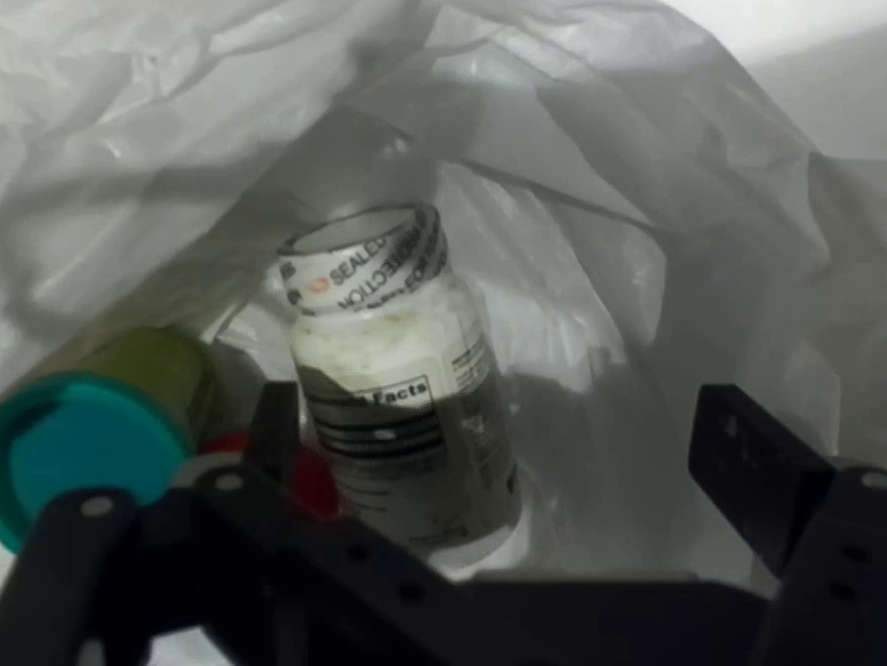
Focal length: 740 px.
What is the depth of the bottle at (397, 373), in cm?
17.5
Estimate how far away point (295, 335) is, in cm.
17.4
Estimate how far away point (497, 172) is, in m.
0.180
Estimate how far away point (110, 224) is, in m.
0.131
